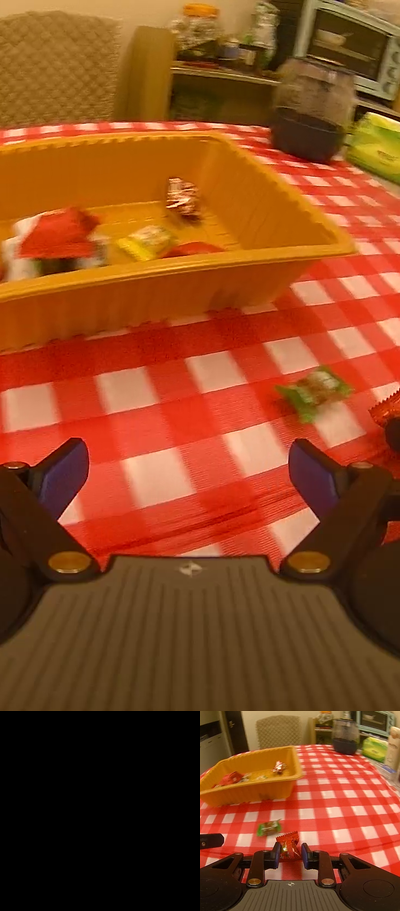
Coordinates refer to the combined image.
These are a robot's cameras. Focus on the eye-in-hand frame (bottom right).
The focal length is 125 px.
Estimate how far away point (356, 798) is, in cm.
25.3
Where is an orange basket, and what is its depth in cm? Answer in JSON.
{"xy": [241, 788], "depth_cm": 23.4}
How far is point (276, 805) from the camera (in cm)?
26.1
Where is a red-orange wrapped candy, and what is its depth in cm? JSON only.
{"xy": [289, 848], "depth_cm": 13.2}
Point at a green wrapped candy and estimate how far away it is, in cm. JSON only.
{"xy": [269, 829], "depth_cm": 20.1}
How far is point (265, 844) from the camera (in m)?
0.196
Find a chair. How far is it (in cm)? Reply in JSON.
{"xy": [278, 730], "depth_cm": 98.3}
